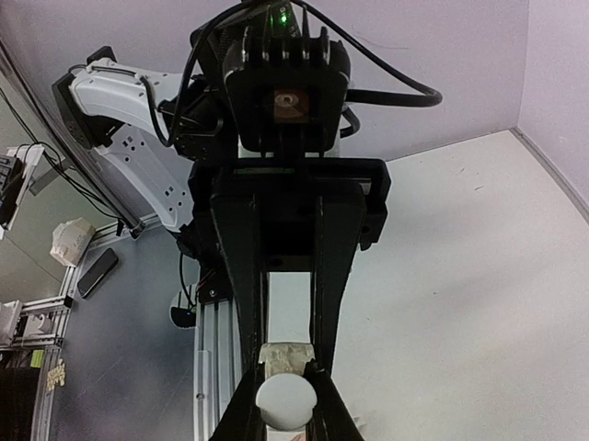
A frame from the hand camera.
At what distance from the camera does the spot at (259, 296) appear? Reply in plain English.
The distance between the lens and the spot at (259, 296) is 0.12 m.
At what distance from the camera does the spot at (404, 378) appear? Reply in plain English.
The distance between the lens and the spot at (404, 378) is 0.40 m.
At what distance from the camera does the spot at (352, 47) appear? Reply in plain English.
The distance between the lens and the spot at (352, 47) is 0.52 m.
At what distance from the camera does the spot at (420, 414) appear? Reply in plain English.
The distance between the lens and the spot at (420, 414) is 0.36 m.
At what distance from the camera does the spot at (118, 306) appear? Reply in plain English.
The distance between the lens and the spot at (118, 306) is 0.65 m.
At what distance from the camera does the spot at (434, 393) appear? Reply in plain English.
The distance between the lens and the spot at (434, 393) is 0.37 m.
